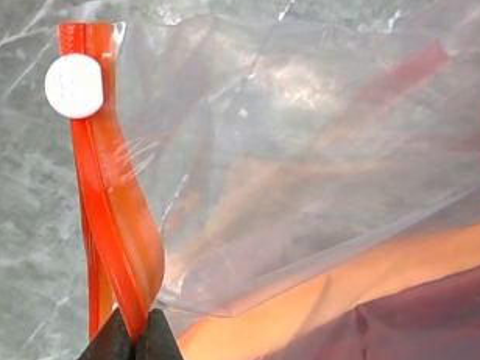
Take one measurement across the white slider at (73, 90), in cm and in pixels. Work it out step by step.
Physical size ~ 1.5 cm
Opposite edges: (73, 53), (73, 117)
Size in the image = 117 - 53 = 64 px
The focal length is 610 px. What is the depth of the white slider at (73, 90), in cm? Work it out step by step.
Distance from the camera = focal length * physical size / size in the image = 610 * 1.5 / 64 = 14.3 cm
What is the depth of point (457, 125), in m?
0.298
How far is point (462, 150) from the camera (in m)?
0.297
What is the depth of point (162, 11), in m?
0.359
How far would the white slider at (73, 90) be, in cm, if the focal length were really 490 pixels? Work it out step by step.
Distance from the camera = focal length * physical size / size in the image = 490 * 1.5 / 64 = 11.5 cm
